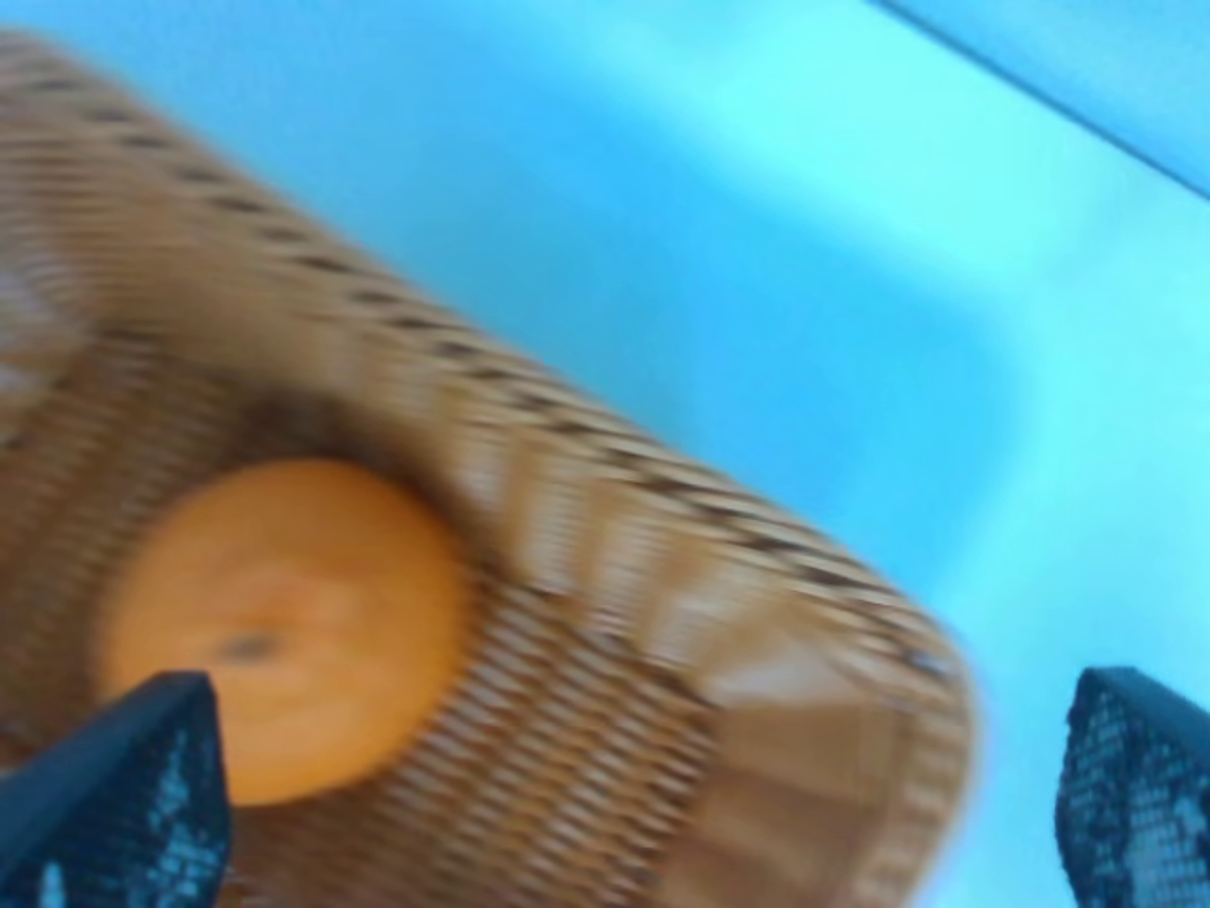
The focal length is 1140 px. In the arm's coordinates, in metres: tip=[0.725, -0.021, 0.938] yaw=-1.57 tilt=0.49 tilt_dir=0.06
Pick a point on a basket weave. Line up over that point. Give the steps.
Basket weave: at (704, 714)
Going straight down, the gripper lands at: (639, 641)
Error right in the picture ≈ 0.018 m
Error up in the picture ≈ -0.021 m
Picture right, in the arm's axes = (cos(yaw), sin(yaw)) = (cos(-1.57), sin(-1.57)) = (0.001, -1.000)
Picture up, in the arm's axes = (-sin(yaw), cos(yaw)) = (1.000, 0.001)
Move = error right · picture right + error up · picture up = 0.018 · (0.001, -1.000) + (-0.021) · (1.000, 0.001) = (-0.021, -0.018) m
Goal = tip + move = (0.725, -0.021) + (-0.021, -0.018) = (0.704, -0.039) m
Distance to move = √((-0.021)² + (-0.018)²) = 0.028 m
Lined up to begin with (within 0.02 m)? 0.028 ≥ 0.02, so no
